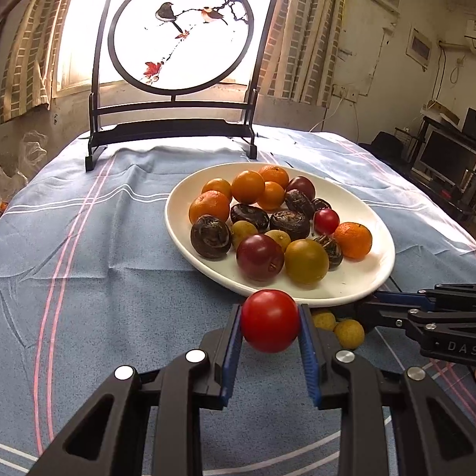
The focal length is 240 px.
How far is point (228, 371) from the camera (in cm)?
7.4
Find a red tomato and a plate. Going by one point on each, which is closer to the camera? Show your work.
Red tomato: at (269, 321), depth ≈ 10.3 cm
Plate: at (382, 270), depth ≈ 21.2 cm
Comparison: 10.3 < 21.2
Closer to the camera: red tomato
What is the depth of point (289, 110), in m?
1.11
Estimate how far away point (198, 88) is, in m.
0.39
